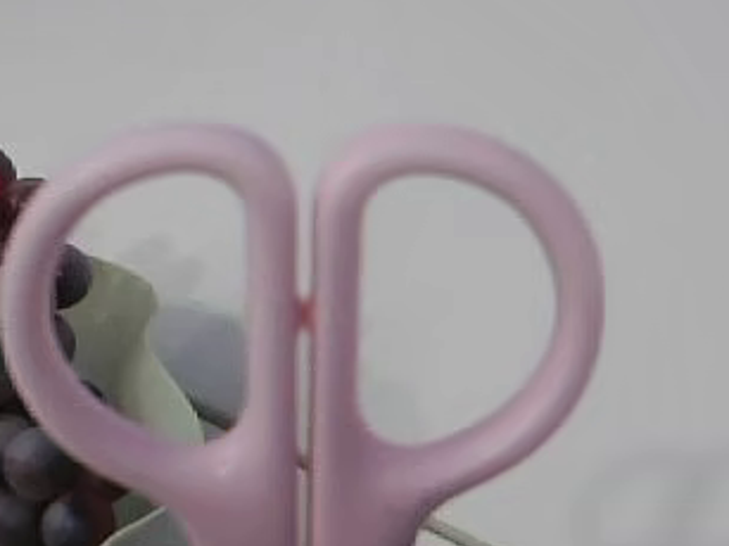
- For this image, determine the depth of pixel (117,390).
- 32.3 cm
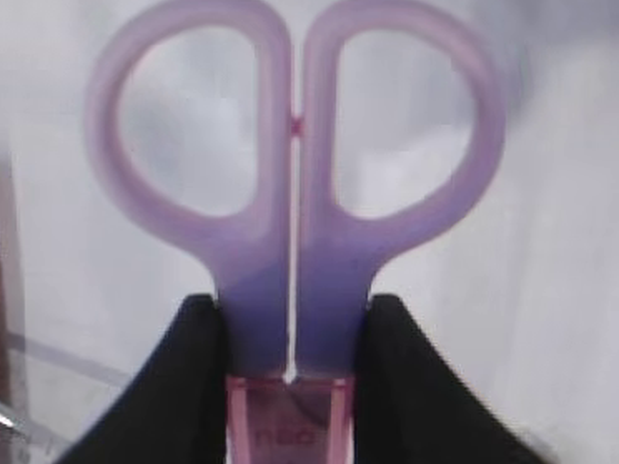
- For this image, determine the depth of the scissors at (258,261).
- 11.3 cm
